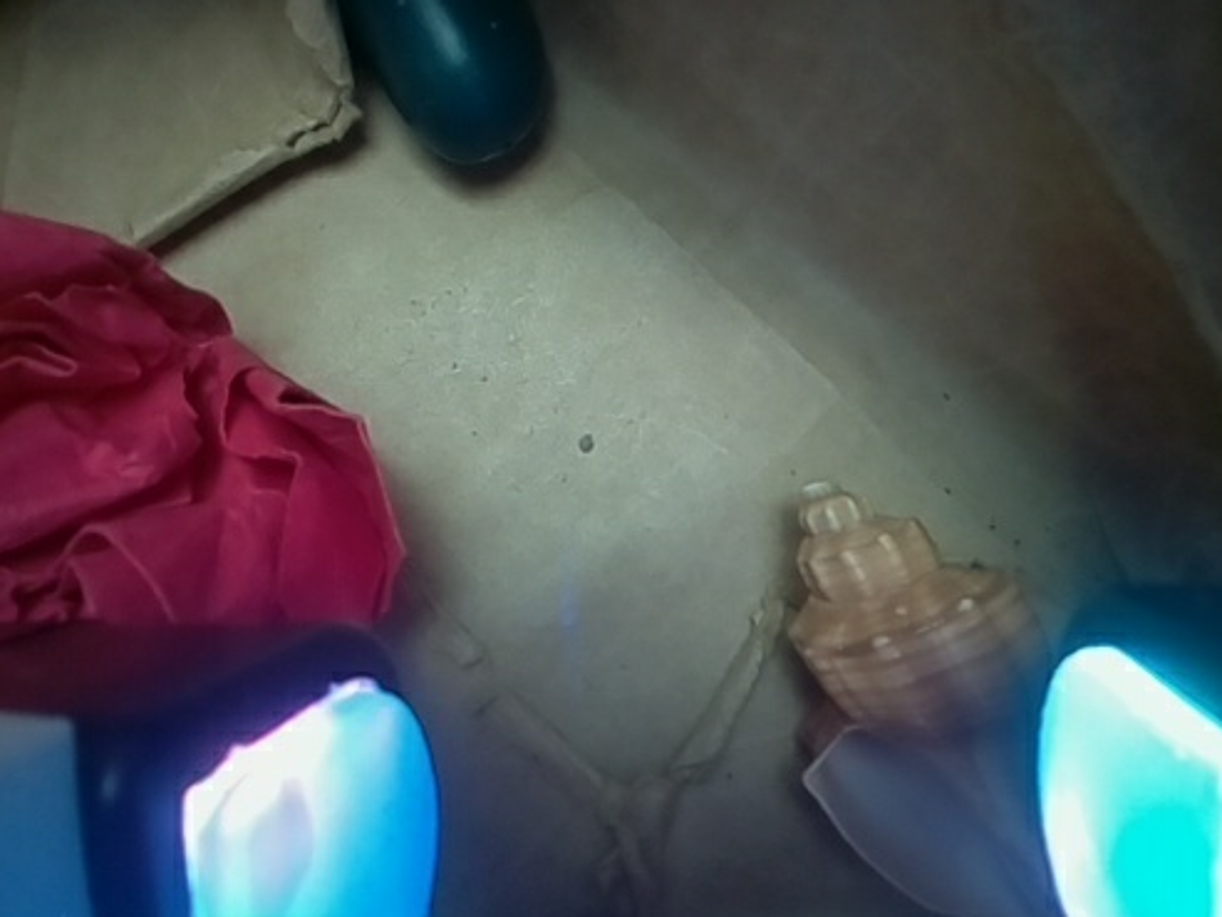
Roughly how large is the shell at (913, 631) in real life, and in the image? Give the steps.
Actual size ≈ 2.7 cm
Endpoints: (805, 590), (1018, 672)
Apparent size = √((1018 - 805)² + (672 - 590)²) = 228 px
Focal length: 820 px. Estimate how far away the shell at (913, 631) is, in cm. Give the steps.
Distance = focal length × actual size / apparent size = 820 × 2.7 / 228 = 9.7 cm
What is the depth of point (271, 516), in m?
0.078
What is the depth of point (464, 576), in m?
0.115
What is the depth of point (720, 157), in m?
0.128
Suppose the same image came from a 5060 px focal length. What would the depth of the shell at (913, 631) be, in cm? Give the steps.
Distance = focal length × actual size / apparent size = 5060 × 2.7 / 228 = 59.9 cm
